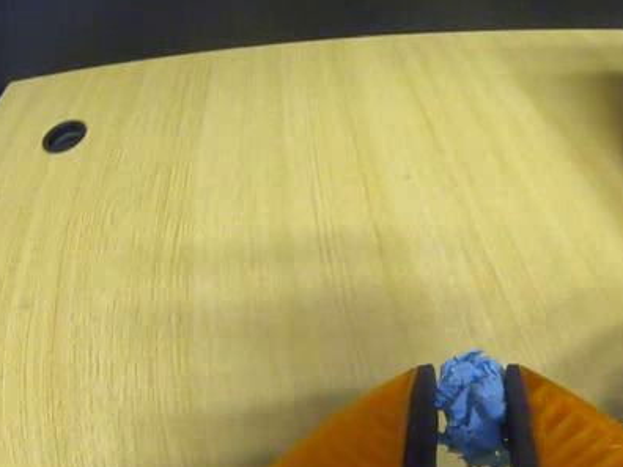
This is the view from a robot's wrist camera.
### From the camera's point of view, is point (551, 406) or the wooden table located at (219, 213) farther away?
wooden table located at (219, 213)

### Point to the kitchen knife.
Not in this picture.

